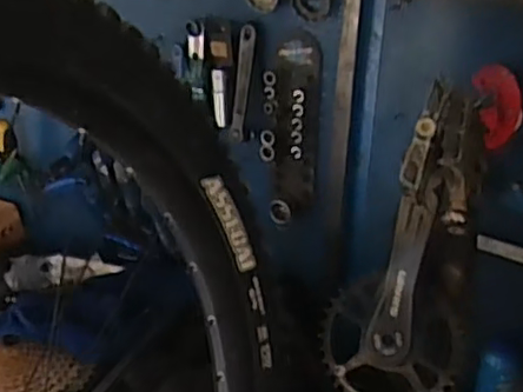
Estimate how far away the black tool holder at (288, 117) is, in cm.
96.3
